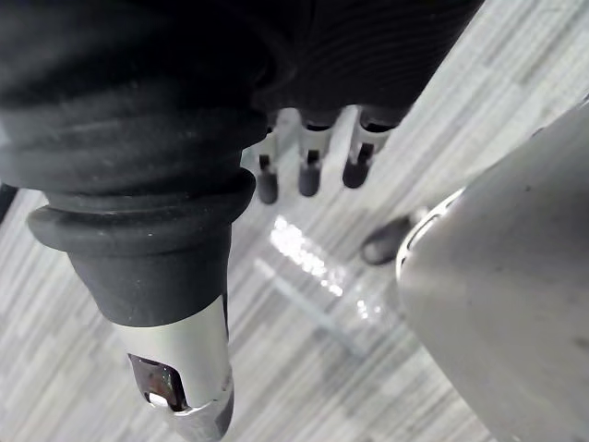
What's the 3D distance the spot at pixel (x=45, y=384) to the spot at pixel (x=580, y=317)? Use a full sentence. Measured in 3D, the distance from the spot at pixel (x=45, y=384) to the spot at pixel (x=580, y=317) is 114.3 centimeters.
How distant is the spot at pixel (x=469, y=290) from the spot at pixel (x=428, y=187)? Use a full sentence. The spot at pixel (x=428, y=187) and the spot at pixel (x=469, y=290) sit about 48.3 centimeters from each other.
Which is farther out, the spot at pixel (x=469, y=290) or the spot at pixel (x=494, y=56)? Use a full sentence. In terms of distance to the camera, between the spot at pixel (x=469, y=290) and the spot at pixel (x=494, y=56) the larger belongs to the spot at pixel (x=494, y=56).
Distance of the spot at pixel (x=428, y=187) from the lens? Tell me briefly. The spot at pixel (x=428, y=187) sits 53.9 centimeters from the camera.
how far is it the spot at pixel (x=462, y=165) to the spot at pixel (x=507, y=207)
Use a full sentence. From the spot at pixel (x=462, y=165) to the spot at pixel (x=507, y=207) it is 50.3 centimeters.
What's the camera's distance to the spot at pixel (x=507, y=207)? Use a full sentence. The spot at pixel (x=507, y=207) is at a depth of 9.6 centimeters.
